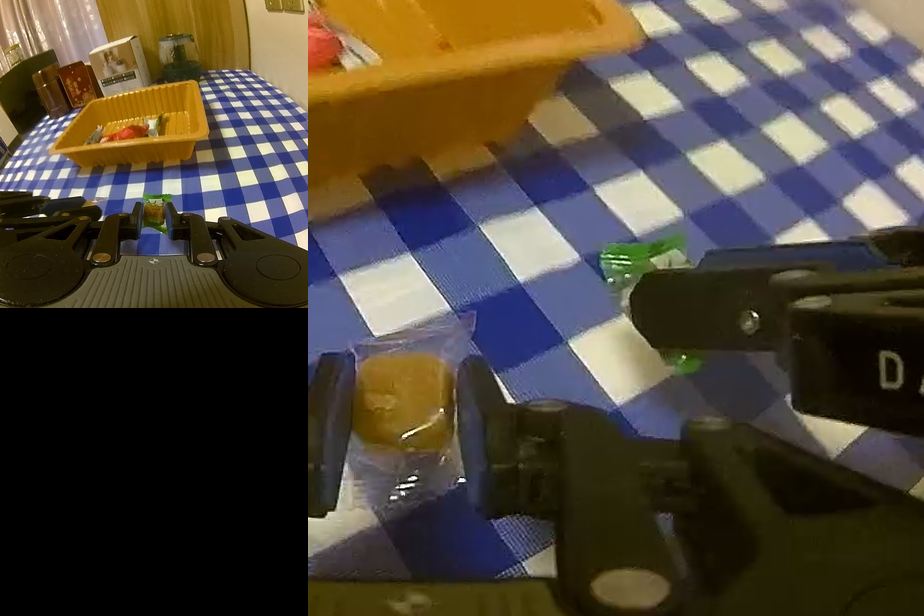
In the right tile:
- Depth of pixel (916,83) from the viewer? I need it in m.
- 0.454m
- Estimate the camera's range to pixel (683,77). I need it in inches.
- 15.0in
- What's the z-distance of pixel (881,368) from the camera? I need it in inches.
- 4.7in
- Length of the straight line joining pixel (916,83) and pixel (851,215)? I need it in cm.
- 17.1cm
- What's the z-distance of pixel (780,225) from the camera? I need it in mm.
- 324mm
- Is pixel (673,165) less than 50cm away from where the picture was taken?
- Yes
